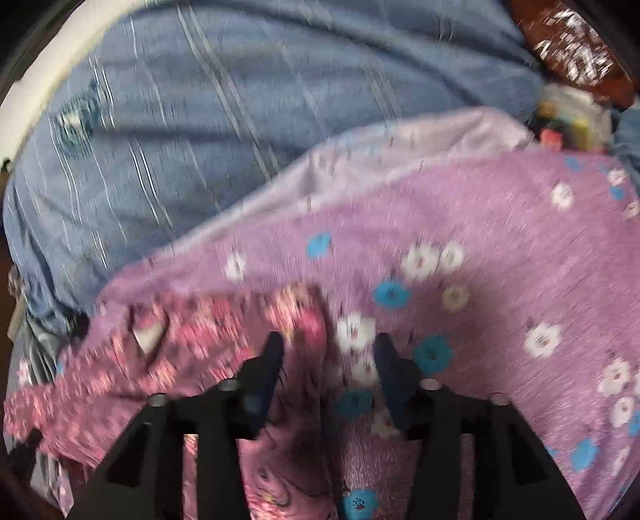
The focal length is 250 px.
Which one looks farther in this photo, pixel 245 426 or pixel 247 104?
pixel 247 104

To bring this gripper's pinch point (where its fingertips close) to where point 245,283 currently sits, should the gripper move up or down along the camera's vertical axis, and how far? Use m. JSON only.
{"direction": "up", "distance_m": 0.029}

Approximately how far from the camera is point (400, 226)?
0.564 feet

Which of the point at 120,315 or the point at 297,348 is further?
the point at 120,315

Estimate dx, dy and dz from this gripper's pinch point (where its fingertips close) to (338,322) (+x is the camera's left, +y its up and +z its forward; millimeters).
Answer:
(-8, 5, 26)

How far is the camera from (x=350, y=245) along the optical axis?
18.1 cm

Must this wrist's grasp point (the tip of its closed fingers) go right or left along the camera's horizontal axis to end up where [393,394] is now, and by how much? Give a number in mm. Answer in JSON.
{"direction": "right", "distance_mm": 23}

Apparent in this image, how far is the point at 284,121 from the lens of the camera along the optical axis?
21.9 cm

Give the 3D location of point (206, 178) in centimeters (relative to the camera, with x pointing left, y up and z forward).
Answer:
(13.5, 10.9, 24.6)

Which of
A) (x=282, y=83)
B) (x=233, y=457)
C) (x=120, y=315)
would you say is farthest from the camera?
(x=120, y=315)

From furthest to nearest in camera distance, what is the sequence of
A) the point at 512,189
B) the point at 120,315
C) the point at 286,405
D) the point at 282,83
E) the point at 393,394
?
the point at 120,315 > the point at 282,83 > the point at 512,189 > the point at 286,405 > the point at 393,394

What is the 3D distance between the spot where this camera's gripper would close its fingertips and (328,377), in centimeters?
2.7

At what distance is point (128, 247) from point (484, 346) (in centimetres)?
41.2

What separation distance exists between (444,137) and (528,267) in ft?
0.50

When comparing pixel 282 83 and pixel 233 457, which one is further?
pixel 282 83

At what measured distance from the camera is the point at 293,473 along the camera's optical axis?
9.4cm

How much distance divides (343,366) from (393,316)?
44mm

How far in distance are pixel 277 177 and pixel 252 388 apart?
233mm

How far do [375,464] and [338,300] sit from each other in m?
0.11

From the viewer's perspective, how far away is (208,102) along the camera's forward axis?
0.20 meters

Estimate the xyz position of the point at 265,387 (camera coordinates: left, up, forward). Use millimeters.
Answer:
(21, -40, 78)

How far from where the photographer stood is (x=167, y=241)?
277mm

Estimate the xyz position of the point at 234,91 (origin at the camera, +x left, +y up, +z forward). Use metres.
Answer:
(0.096, 0.193, 0.197)

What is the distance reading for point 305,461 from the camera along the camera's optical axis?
0.334 feet

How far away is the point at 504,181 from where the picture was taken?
0.15m

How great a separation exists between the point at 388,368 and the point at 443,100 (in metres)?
0.28

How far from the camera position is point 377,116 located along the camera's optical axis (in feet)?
0.72
